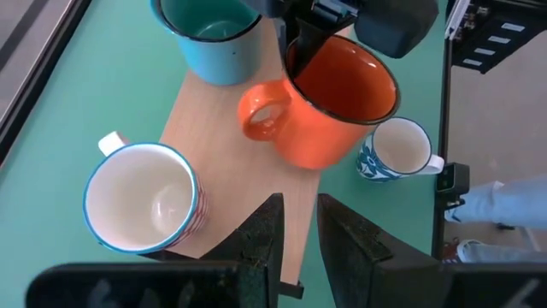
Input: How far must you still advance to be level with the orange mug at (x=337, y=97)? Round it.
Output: Roughly 0.18 m.
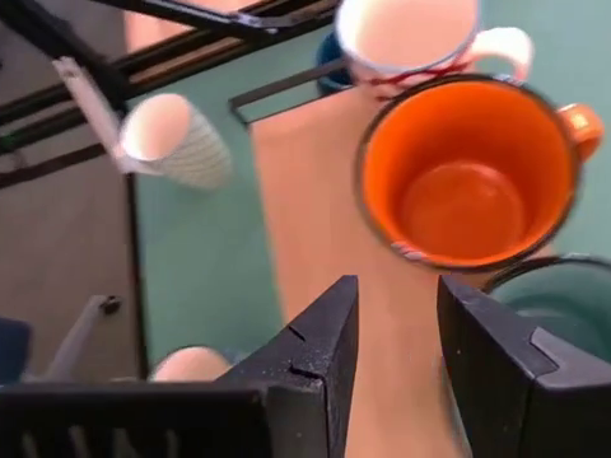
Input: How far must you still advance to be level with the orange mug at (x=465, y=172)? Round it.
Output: Roughly 0.19 m.
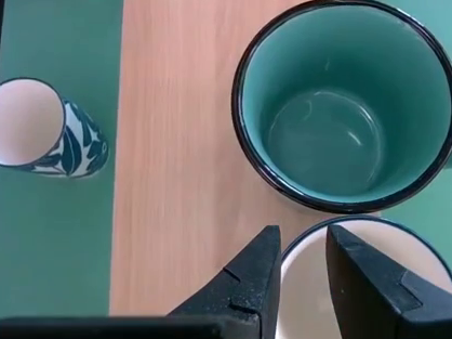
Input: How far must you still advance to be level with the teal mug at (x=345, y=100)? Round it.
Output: Roughly 0.17 m.
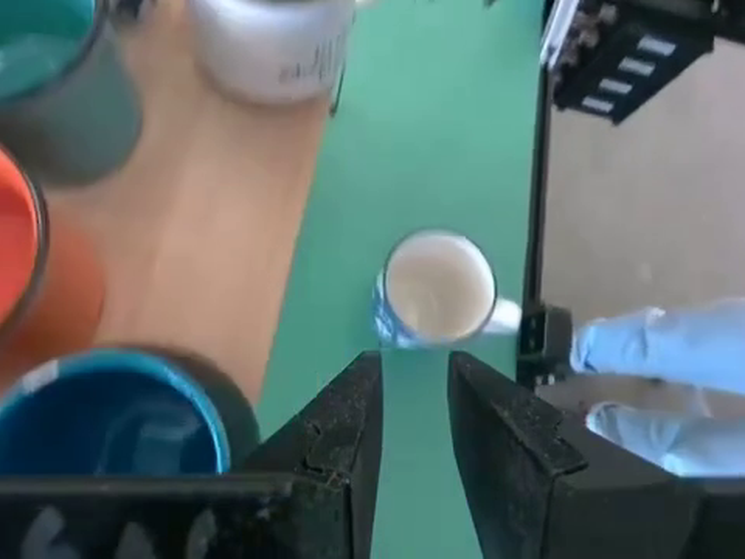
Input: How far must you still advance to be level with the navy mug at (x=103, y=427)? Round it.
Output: Roughly 0.11 m.
